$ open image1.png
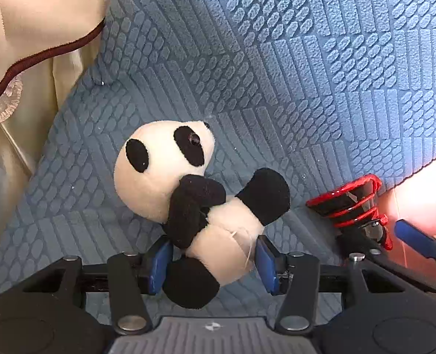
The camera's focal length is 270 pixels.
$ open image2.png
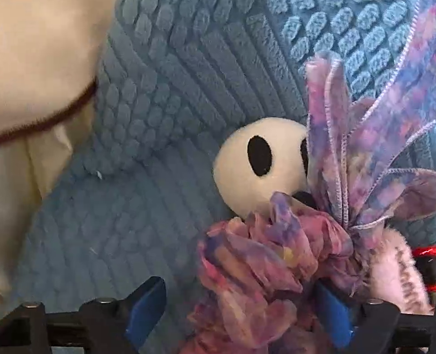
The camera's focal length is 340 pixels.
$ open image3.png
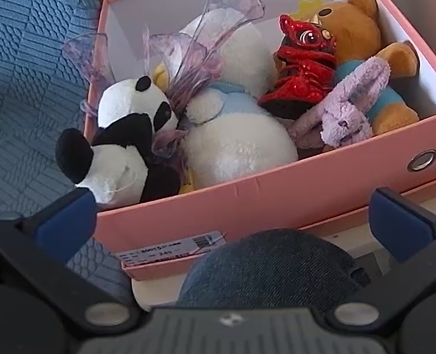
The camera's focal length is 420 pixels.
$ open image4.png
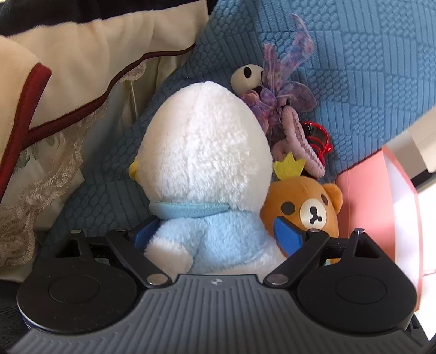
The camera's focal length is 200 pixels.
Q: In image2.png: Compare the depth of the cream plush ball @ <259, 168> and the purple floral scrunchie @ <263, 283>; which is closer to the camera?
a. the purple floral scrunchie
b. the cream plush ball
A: a.
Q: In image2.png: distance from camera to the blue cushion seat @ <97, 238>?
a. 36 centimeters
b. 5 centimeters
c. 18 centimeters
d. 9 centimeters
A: c.
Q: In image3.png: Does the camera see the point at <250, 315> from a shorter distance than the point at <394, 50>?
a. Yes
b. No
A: a.
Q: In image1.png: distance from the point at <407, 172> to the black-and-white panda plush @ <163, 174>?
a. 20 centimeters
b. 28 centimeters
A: b.
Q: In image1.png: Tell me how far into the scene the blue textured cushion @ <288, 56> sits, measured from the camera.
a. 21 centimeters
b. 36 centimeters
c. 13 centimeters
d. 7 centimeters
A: a.
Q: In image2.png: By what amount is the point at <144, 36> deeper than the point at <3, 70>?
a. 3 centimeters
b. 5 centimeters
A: a.
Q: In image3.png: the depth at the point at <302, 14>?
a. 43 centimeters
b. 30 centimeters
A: a.
